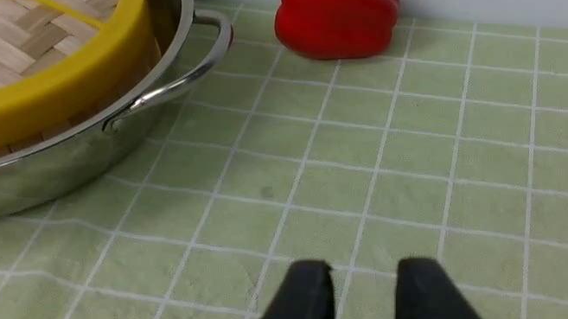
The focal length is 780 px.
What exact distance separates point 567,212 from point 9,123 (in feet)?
1.053

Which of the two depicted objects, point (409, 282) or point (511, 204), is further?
point (511, 204)

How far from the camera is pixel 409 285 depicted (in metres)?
0.106

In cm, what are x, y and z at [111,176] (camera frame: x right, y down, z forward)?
(-10.9, 1.1, 51.2)

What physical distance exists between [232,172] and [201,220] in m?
0.041

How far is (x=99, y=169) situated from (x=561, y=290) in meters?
0.280

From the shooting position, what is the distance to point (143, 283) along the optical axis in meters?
0.451

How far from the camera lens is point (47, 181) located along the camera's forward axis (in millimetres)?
463

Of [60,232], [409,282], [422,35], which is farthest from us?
[422,35]

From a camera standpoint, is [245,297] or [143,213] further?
[143,213]

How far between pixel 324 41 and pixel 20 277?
25.4 cm

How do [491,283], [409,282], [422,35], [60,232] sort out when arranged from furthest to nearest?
[422,35]
[60,232]
[491,283]
[409,282]

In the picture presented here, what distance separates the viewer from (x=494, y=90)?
54.1 cm

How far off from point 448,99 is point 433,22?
0.095 metres

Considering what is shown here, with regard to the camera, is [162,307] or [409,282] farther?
[162,307]

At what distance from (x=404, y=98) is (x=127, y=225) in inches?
8.06

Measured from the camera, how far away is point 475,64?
1.847ft

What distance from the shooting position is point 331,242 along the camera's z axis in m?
0.459

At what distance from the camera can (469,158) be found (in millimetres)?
496

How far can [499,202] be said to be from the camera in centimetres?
46.8

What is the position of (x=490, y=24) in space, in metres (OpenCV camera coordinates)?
(0.160, -0.105, 0.595)

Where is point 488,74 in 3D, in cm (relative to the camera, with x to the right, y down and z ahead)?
(14.7, -6.1, 55.4)

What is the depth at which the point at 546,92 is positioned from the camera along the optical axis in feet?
1.753
